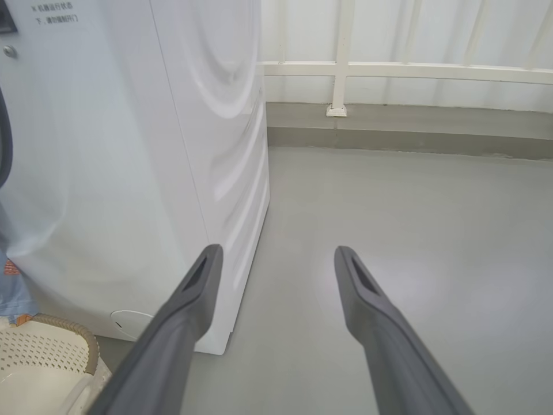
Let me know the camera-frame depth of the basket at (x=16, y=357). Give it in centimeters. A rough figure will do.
Approx. 41 cm.
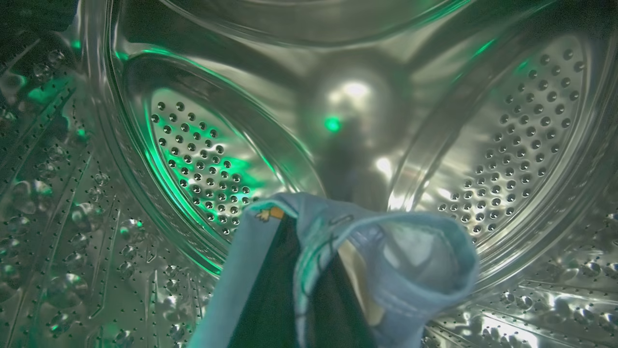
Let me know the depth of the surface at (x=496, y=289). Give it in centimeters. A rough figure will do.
Approx. 22 cm.
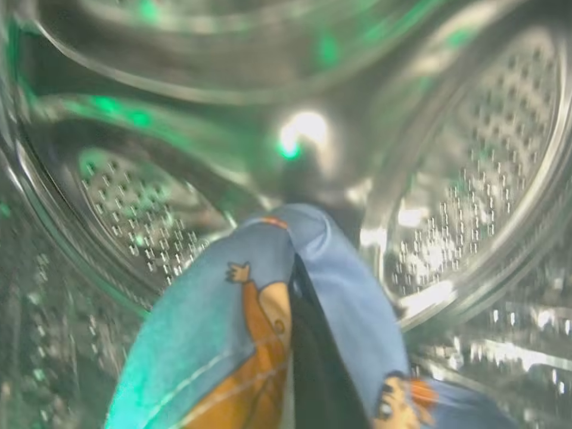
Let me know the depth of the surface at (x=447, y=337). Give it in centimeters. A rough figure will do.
Approx. 29 cm.
